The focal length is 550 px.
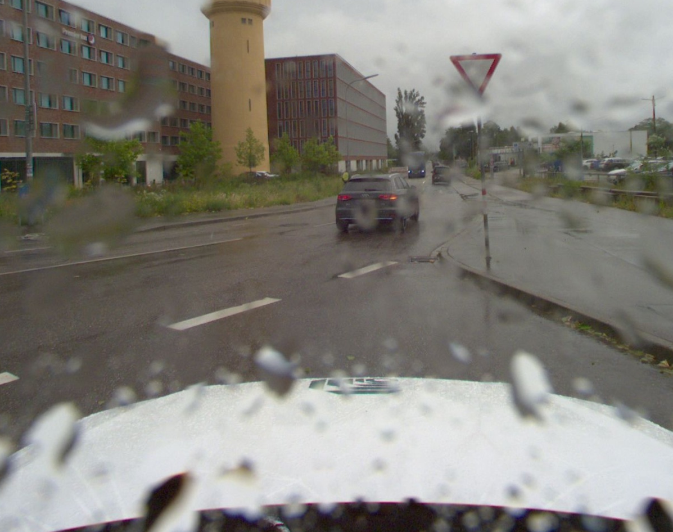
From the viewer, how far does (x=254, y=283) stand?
738 centimetres

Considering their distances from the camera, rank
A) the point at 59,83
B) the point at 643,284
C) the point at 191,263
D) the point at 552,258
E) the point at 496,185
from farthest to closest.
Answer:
1. the point at 59,83
2. the point at 496,185
3. the point at 191,263
4. the point at 552,258
5. the point at 643,284

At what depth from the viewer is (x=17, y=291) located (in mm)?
7357

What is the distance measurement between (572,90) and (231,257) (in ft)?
20.4

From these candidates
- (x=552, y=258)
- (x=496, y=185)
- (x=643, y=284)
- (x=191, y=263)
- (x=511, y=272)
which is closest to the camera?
(x=643, y=284)

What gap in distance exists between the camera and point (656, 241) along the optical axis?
8909 mm

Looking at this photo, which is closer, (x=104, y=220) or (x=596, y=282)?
(x=596, y=282)

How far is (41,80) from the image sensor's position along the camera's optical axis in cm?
5286

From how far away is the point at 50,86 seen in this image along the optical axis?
5380 centimetres

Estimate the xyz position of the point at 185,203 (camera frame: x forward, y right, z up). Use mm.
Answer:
(19713, -5452, 2267)

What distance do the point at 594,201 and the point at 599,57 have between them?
42.0 feet

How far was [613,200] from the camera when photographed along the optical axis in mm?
17572

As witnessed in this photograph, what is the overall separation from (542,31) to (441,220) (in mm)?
3309

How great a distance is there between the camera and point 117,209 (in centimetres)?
1843

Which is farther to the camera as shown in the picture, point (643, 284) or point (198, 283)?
point (198, 283)

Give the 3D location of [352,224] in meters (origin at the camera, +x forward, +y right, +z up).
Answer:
(13.10, 0.39, 1.02)

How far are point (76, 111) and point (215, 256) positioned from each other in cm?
5702

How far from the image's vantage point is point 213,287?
724 centimetres

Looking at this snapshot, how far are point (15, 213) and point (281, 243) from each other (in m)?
10.5

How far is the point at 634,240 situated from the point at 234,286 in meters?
6.90

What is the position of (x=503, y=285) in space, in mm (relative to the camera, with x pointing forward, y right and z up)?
(6760, 2034, -213)

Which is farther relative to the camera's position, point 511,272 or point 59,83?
point 59,83

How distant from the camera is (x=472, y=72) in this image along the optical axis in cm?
831
